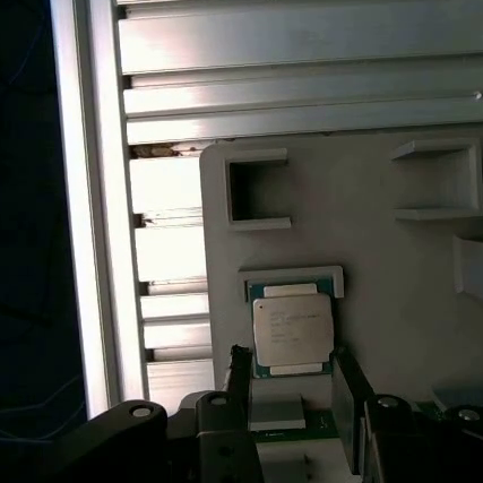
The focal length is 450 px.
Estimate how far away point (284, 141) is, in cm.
25.3
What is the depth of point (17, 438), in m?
1.12
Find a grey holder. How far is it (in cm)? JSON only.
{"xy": [443, 166], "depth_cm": 24.5}
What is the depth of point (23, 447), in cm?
111.8
